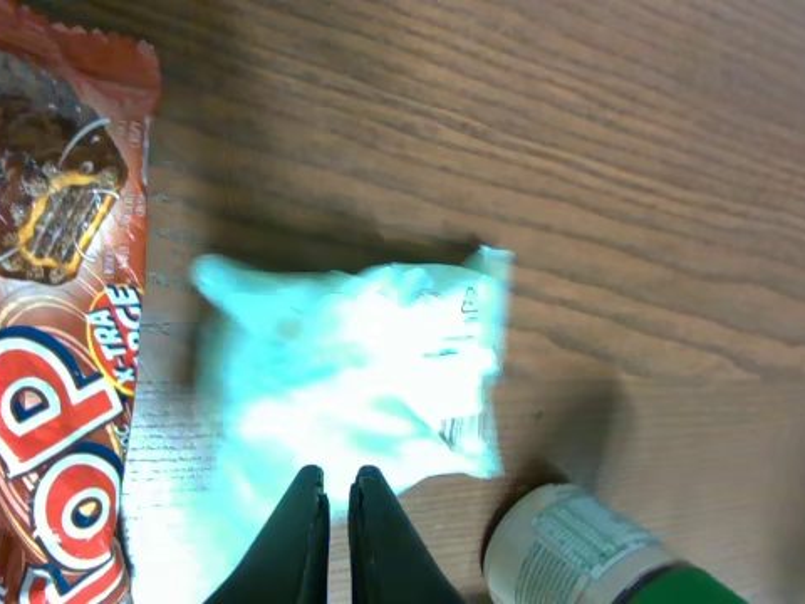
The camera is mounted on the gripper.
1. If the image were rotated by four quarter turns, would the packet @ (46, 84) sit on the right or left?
left
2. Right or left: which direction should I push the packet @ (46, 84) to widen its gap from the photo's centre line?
left
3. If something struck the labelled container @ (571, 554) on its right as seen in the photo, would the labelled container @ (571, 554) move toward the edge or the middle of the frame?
the middle
